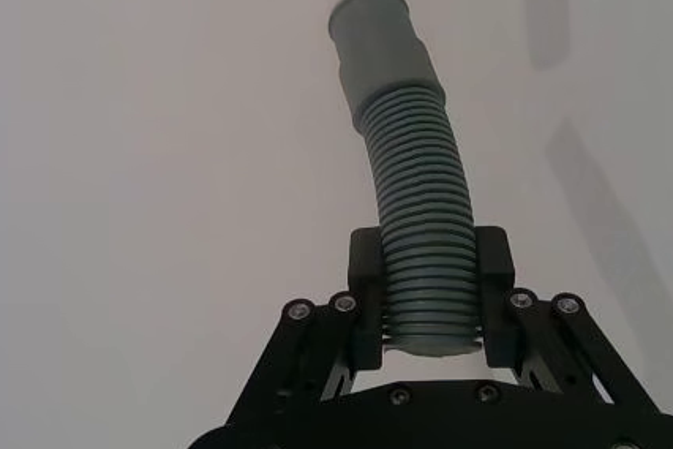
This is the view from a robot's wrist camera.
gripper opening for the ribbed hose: 2.4 centimetres
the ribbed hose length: 7.2 centimetres
